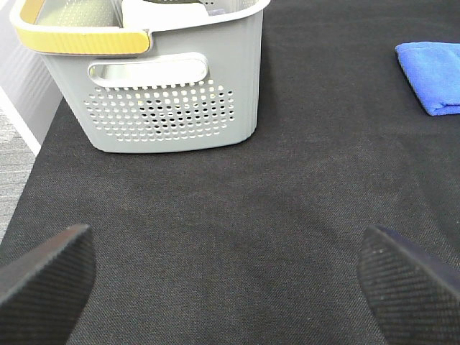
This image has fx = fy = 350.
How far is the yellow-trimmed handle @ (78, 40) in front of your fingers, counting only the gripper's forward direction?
24.4 cm
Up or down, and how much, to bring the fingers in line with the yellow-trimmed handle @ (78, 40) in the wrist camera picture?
up 5.6 cm
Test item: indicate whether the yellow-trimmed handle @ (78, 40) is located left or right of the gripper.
left
